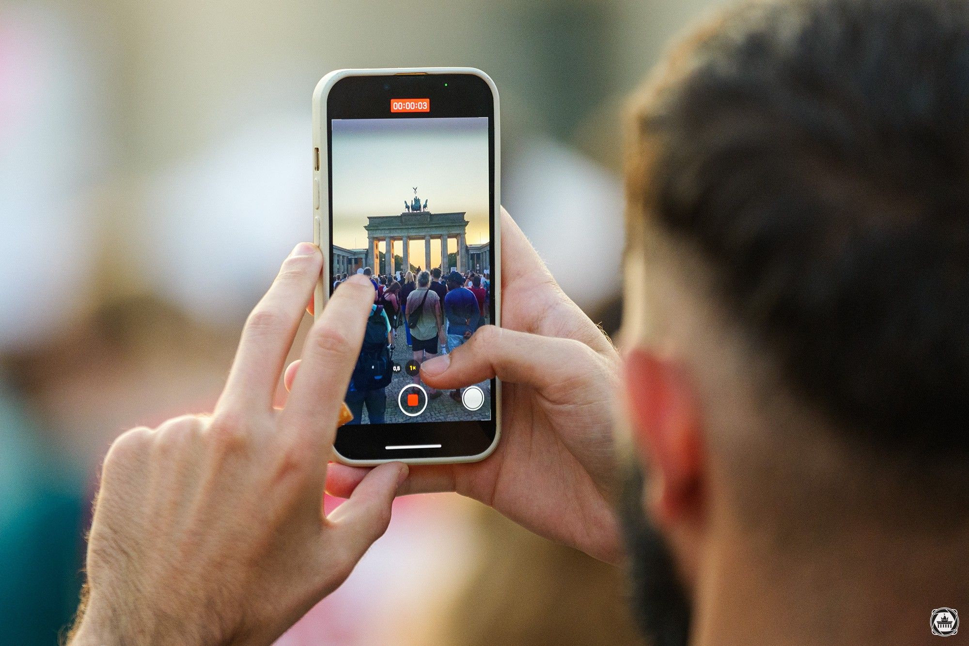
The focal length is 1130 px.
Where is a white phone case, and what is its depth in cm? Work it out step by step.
Location: (324, 227)
Opposite edges: (362, 70), (441, 463)
Size in the image = √((441 − 362)² + (463 − 70)²) = 401 px
Actual size ≈ 15.0 cm
Distance from the camera = focal length × actual size ÷ size in the image = 1130 × 15.0 ÷ 401 = 42.3 cm
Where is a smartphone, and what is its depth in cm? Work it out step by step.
Location: (412, 251)
Opposite edges: (403, 71), (420, 461)
Size in the image = √((420 − 403)² + (461 − 71)²) = 390 px
Actual size ≈ 14.8 cm
Distance from the camera = focal length × actual size ÷ size in the image = 1130 × 14.8 ÷ 390 = 42.9 cm
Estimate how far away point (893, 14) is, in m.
0.249
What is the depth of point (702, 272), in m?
0.260
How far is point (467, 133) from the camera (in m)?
0.433
